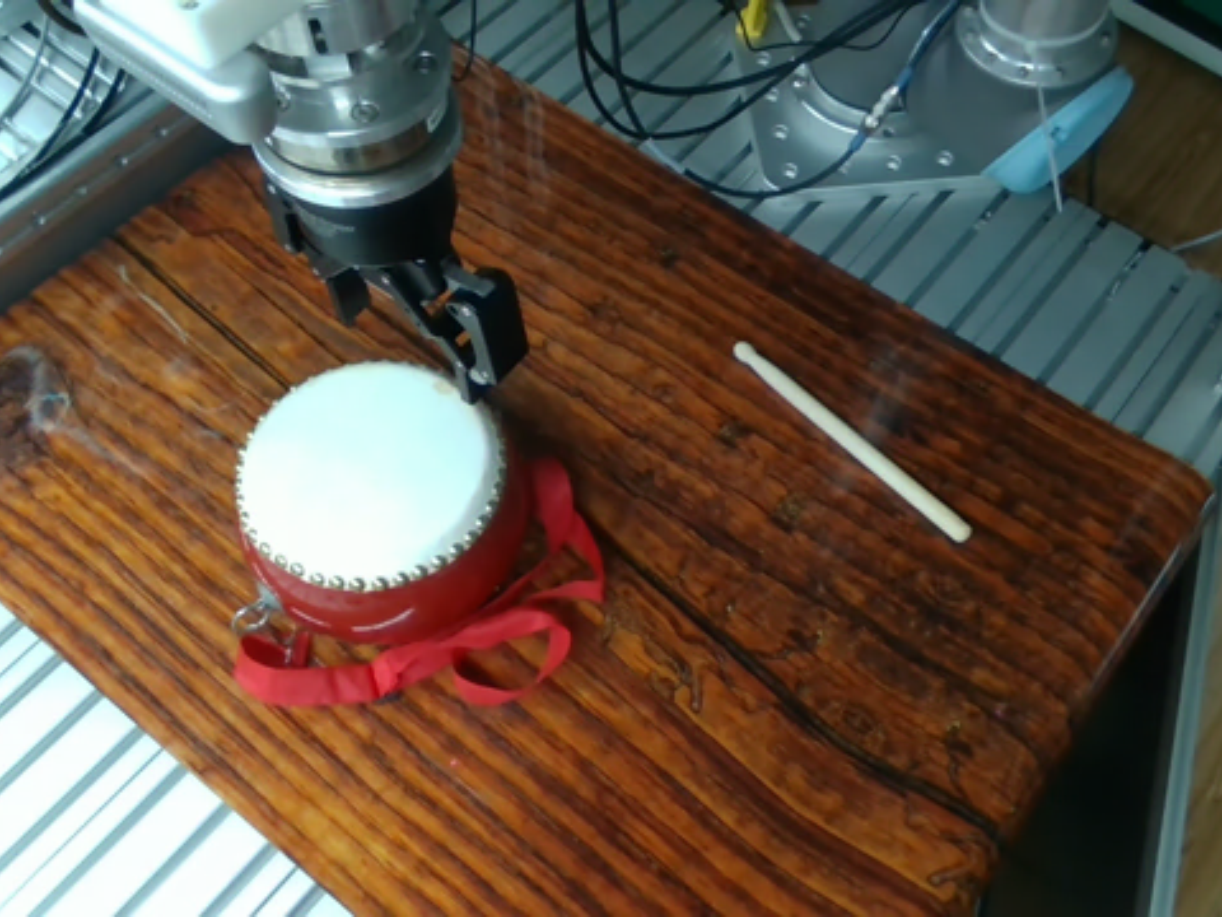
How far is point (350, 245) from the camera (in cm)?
52.2
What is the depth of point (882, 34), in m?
0.92
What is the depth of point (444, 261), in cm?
55.8
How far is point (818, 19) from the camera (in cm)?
97.3
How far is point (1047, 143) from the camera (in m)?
0.85
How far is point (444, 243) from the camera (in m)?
0.55
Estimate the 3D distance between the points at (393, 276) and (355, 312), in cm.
10.7
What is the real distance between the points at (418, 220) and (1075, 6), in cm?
49.7
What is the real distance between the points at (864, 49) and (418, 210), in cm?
54.7
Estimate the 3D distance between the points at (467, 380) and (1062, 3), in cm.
47.6
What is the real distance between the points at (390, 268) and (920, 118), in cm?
53.6
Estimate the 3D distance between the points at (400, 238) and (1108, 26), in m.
0.55
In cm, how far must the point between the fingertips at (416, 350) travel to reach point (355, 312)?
4.4
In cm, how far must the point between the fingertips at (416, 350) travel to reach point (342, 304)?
4.7
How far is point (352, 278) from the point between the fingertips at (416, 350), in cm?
5.1
